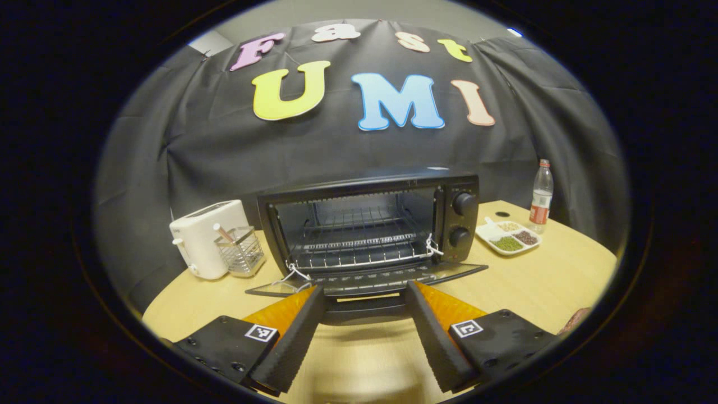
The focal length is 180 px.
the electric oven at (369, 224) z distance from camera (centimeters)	47.3
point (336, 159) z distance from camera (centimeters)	61.6
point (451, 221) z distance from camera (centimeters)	26.1
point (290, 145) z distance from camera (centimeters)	57.8
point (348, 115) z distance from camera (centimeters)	58.3
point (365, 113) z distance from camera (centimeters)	58.9
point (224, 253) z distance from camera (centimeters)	31.3
